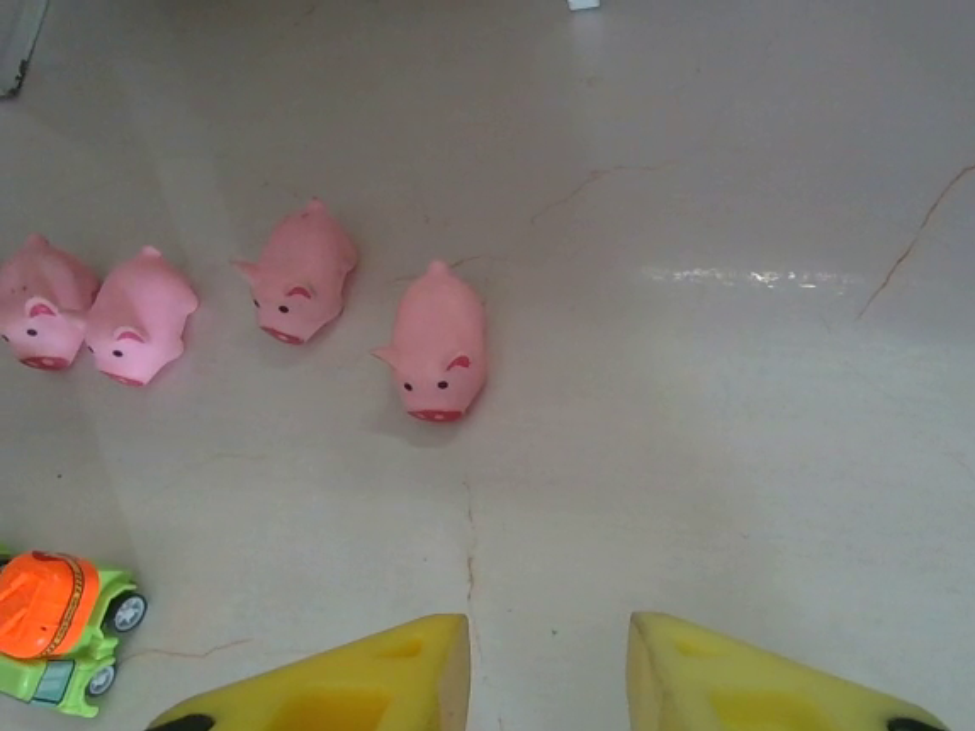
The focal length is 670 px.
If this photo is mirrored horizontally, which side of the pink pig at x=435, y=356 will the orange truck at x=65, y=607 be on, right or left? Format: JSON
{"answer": "right"}

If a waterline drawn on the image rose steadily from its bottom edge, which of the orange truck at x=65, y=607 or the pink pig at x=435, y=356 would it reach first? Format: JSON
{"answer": "the orange truck"}

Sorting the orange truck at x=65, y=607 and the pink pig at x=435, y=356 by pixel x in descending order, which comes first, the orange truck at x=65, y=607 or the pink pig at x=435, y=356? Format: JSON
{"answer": "the pink pig"}

